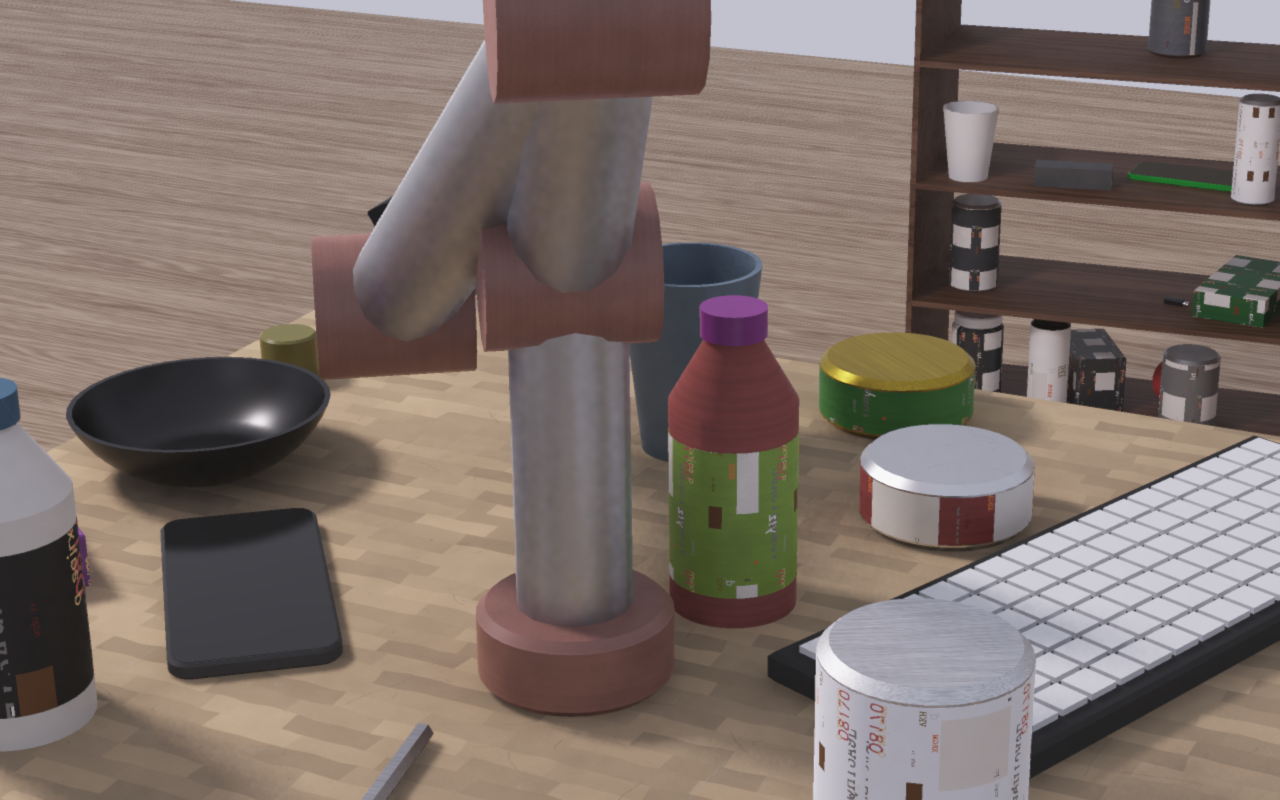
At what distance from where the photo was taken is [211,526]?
110.8 cm

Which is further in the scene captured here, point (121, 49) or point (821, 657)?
point (121, 49)

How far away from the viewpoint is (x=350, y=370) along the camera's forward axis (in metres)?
1.009

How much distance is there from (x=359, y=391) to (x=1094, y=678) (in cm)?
51.8

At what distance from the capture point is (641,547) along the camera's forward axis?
1099mm

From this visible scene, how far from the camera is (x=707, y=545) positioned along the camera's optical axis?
100.7 centimetres

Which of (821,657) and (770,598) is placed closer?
(821,657)

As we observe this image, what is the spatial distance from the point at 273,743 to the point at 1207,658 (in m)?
0.393

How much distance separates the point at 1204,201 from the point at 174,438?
75.91 inches

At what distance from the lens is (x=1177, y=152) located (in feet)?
16.229

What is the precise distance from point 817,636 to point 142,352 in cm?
301.0

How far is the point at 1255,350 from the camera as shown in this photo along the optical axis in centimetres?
378.5

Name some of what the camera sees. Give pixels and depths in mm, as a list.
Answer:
- phone [247, 594]: 1038 mm
- can [895, 383]: 1207 mm

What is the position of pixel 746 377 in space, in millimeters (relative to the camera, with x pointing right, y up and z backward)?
(46, 10, -986)

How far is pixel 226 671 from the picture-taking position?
980 mm

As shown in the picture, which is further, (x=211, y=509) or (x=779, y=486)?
(x=211, y=509)

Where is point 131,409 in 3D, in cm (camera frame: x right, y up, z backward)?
(-27.5, -0.5, -122.7)

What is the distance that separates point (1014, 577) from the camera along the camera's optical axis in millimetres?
1025
